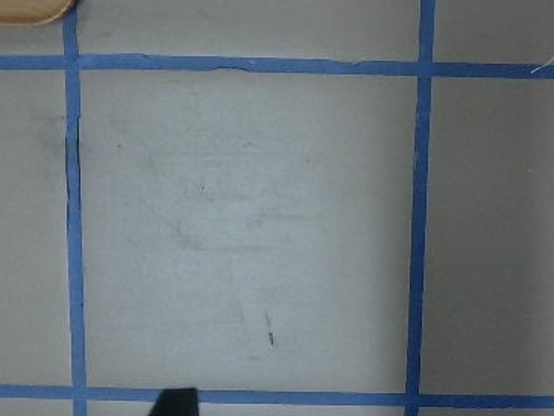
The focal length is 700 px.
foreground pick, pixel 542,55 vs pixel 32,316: Pixel 542,55
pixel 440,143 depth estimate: 19 inches
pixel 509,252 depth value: 19 inches
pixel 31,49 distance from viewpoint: 19 inches
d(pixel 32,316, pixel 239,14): 10 inches
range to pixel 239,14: 18 inches
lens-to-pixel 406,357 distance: 20 inches
